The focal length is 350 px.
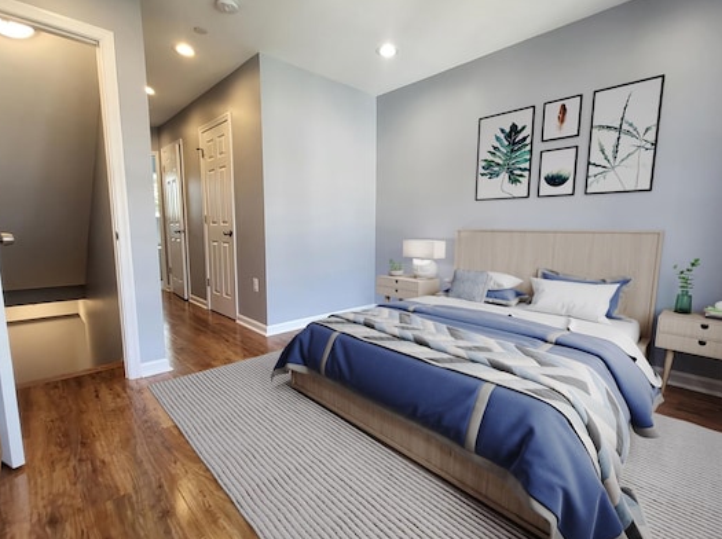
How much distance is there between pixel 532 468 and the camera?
3.60 ft

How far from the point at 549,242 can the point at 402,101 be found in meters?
2.32

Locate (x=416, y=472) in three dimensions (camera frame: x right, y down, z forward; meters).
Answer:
(0.25, 0.92, 1.56)

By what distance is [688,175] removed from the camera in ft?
7.51

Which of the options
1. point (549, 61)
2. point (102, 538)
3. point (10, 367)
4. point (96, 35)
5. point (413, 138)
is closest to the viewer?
point (102, 538)

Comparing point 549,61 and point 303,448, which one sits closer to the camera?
point 303,448

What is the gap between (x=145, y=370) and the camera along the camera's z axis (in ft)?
8.54

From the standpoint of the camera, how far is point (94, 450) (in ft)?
5.69

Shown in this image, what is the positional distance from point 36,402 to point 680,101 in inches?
179

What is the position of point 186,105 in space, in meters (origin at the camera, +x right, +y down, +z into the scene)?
(-2.25, -2.12, 4.74)

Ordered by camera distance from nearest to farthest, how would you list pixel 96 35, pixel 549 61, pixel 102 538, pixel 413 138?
pixel 102 538, pixel 96 35, pixel 549 61, pixel 413 138

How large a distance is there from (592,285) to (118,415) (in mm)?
3112

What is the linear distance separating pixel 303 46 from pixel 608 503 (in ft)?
12.0

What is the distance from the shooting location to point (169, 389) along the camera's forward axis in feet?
7.76

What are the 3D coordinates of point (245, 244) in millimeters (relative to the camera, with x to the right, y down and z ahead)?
(-1220, -264, 3827)

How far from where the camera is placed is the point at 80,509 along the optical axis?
137cm

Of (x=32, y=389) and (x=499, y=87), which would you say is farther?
(x=499, y=87)

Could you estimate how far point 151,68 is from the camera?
3636mm

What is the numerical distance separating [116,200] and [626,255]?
3597mm

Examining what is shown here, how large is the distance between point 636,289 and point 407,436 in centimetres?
209

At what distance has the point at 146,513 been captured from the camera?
1.34 m

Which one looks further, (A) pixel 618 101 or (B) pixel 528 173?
(B) pixel 528 173

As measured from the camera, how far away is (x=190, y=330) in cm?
374
